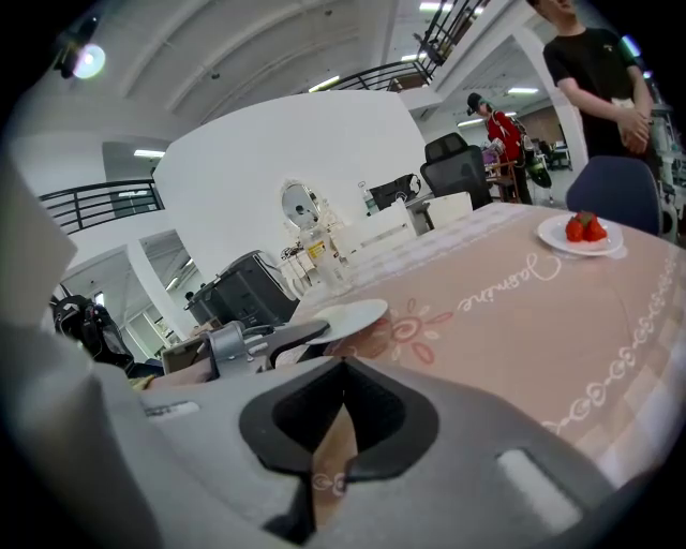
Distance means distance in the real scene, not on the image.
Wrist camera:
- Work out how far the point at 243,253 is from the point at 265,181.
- About 1.00m.
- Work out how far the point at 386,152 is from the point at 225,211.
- About 2.18m.
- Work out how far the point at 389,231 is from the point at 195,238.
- About 2.90m.
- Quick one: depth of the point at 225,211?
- About 1.84m.
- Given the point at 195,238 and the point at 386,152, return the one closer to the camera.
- The point at 386,152.
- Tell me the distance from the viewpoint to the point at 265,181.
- About 1.70m.
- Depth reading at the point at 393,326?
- About 0.20m.
